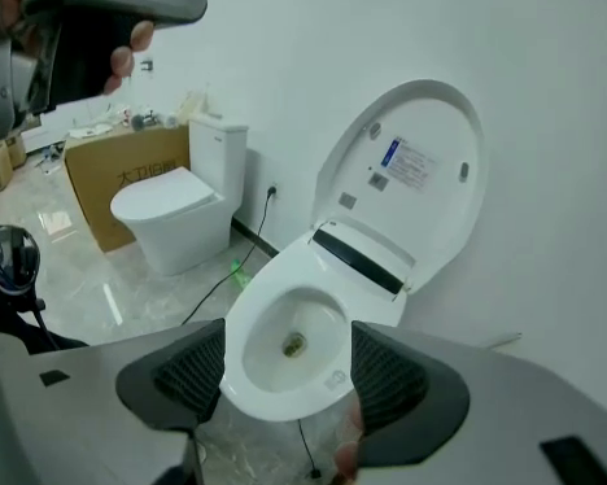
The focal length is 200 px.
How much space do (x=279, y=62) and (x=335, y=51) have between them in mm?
251

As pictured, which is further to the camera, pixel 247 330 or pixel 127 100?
pixel 127 100

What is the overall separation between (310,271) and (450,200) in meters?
0.425

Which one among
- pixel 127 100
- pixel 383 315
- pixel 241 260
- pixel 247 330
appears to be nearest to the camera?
pixel 247 330

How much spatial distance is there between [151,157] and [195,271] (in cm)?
66.2

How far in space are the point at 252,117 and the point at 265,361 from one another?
997mm

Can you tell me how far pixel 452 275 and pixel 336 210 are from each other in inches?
17.85

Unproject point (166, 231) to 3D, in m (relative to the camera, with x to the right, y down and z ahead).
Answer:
(-0.560, -0.039, 0.694)

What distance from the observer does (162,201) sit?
26.66 inches

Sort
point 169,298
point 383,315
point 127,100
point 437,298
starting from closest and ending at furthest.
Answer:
point 383,315 → point 437,298 → point 169,298 → point 127,100

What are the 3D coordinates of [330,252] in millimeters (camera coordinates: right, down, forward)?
(78, 29, 573)

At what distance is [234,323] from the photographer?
17.08 inches

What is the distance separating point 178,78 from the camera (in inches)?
38.66

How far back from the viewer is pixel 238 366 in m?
0.370

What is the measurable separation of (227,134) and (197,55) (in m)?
0.801

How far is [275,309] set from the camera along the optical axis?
1.889 ft

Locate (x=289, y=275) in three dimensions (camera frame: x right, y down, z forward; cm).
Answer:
(-3.8, 9.3, 54.7)

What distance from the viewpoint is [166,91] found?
1.126m

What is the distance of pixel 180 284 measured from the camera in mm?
872

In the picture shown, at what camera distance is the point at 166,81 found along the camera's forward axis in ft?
3.528

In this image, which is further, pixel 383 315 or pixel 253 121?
pixel 253 121

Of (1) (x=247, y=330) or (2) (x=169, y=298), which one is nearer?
(1) (x=247, y=330)

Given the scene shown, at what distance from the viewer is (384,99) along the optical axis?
0.423 m
